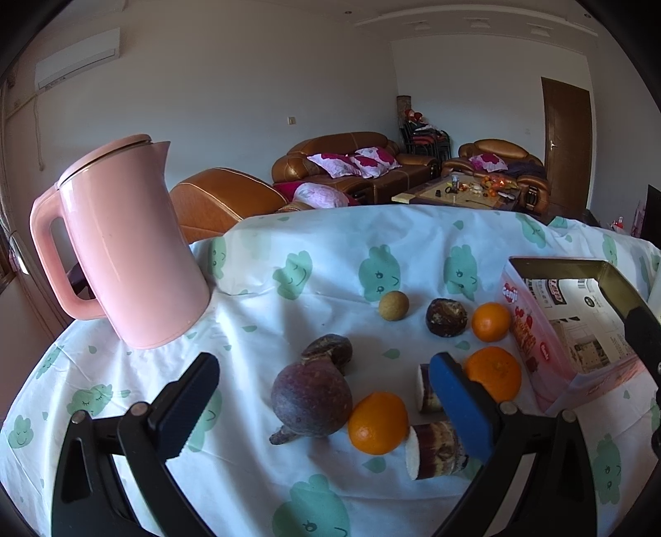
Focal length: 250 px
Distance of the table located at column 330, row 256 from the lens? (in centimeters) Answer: approximately 27.3 cm
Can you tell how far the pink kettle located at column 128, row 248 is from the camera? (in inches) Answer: approximately 7.4 in
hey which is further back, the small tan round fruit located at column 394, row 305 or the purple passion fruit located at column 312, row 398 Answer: the small tan round fruit
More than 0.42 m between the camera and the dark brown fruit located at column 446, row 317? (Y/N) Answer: N
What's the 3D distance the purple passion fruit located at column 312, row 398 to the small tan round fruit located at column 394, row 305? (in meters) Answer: approximately 0.122 m
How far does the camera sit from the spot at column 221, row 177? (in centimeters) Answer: approximately 110.2 cm
